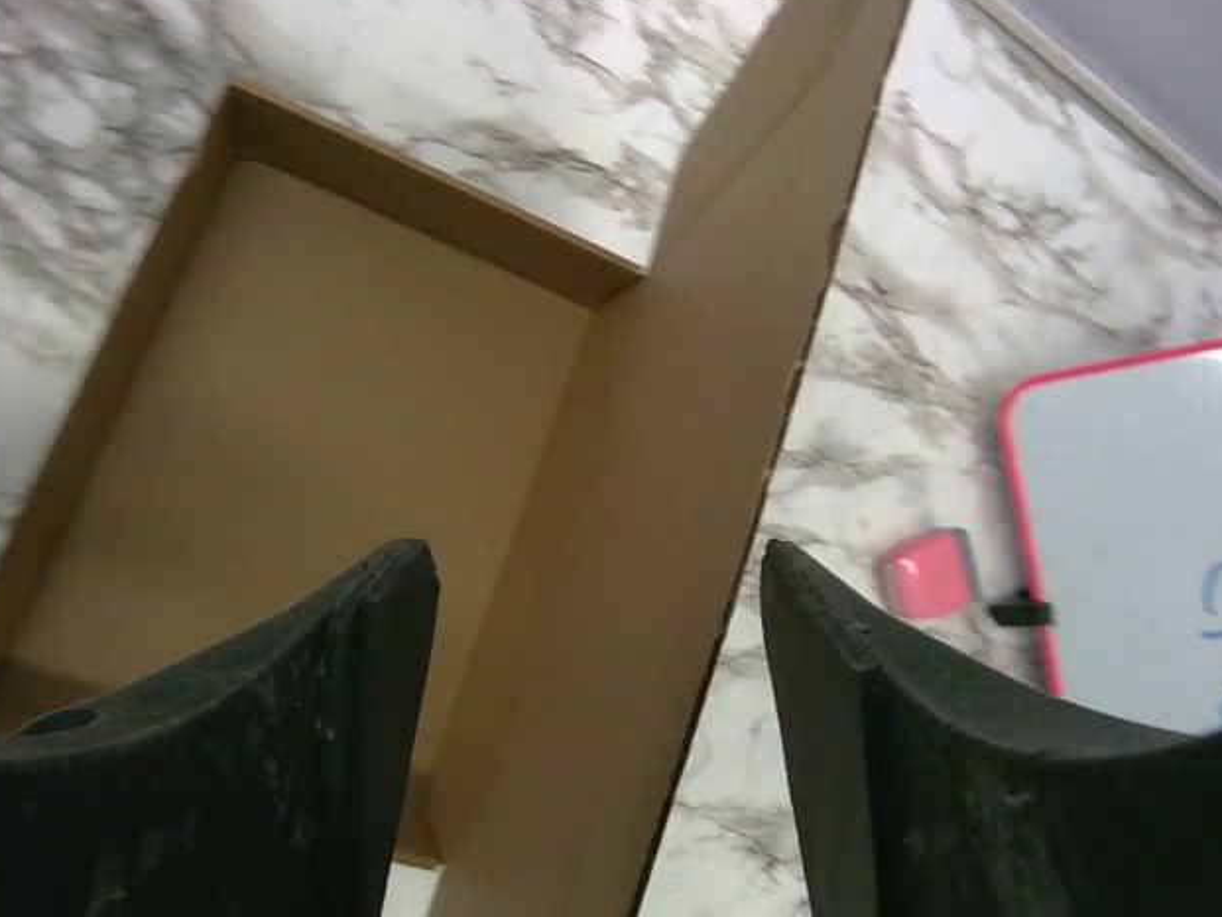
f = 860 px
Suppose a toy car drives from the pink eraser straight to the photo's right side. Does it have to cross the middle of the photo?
no
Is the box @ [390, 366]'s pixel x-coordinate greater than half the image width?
no
